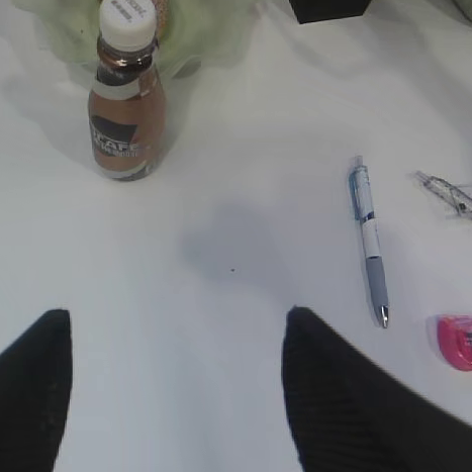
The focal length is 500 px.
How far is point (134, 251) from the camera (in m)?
0.40
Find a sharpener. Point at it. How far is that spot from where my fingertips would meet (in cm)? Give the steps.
Where the fingertips would meet: pixel (178, 344), depth ~ 12.0 cm
Sharpener: pixel (464, 341), depth ~ 37.2 cm
Forward = object depth - fingertip depth = 37.2 - 12.0 = 25.2 cm
Right of the fingertips ~ 21.6 cm
Down from the fingertips ~ 6.3 cm
Total distance = sqrt(forward**2 + right**2 + down**2) = sqrt(25.2**2 + 21.6**2 + 6.3**2) = 33.8 cm
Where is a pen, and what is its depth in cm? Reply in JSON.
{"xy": [369, 240], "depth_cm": 40.8}
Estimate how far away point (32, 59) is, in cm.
45.8
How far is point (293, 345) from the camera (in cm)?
11.1
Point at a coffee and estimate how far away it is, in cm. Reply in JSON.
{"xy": [125, 99], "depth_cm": 32.1}
